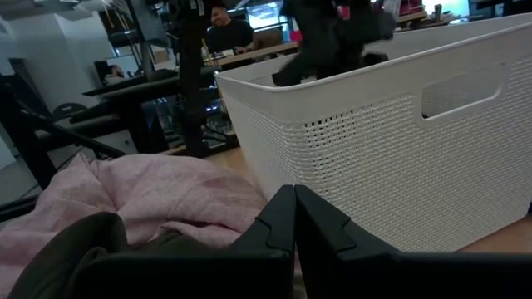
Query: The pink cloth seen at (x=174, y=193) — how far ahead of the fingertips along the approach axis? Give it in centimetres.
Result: 20.5 cm in the pointing direction.
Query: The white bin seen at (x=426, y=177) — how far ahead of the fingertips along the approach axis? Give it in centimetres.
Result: 10.4 cm in the pointing direction.
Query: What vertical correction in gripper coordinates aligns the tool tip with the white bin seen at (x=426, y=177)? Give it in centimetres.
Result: Move 4.3 cm down.
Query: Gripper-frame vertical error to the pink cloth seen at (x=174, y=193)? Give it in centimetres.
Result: Go 11.6 cm down.
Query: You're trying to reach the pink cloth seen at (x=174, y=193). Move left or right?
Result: The pink cloth seen at (x=174, y=193)? left.
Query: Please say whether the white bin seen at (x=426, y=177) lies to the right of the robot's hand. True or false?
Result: true
